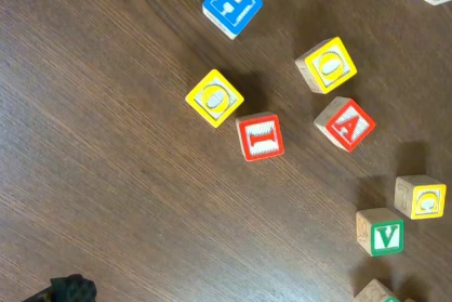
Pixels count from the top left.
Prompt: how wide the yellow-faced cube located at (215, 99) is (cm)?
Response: Looks like 3 cm.

